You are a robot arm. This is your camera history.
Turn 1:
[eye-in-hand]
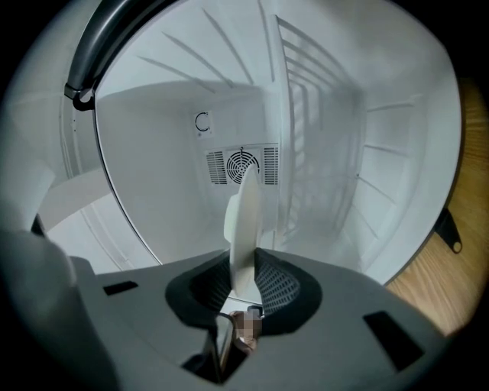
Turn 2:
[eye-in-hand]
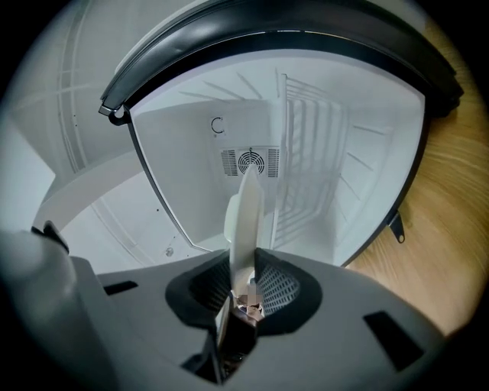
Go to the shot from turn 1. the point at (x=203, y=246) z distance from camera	266 mm
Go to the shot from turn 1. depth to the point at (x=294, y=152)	219 mm
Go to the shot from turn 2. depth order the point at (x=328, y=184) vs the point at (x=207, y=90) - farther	the point at (x=328, y=184)
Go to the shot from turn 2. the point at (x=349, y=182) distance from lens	204 mm
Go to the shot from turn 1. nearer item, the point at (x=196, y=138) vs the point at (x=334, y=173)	the point at (x=334, y=173)
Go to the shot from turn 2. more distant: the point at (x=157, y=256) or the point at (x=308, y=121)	the point at (x=157, y=256)
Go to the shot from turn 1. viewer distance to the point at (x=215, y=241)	282 mm
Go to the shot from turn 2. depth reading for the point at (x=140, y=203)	1873 mm
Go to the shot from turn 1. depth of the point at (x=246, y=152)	240 mm
